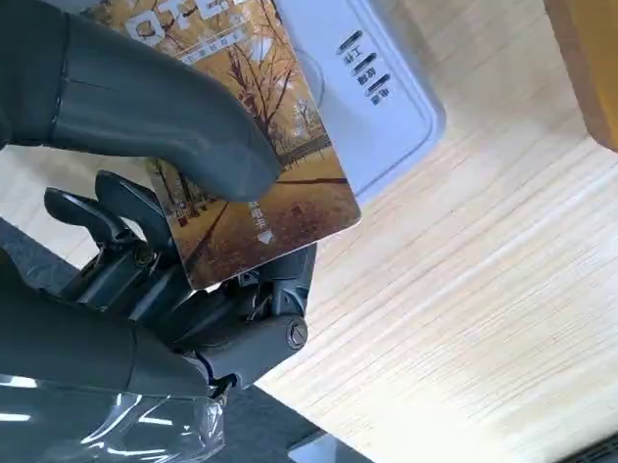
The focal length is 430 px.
3D dist the point at (431, 204) to the point at (364, 375) (cm): 12.1
the point at (514, 169) distance from lens (cm): 21.3
depth to the point at (404, 269) (cm): 23.2
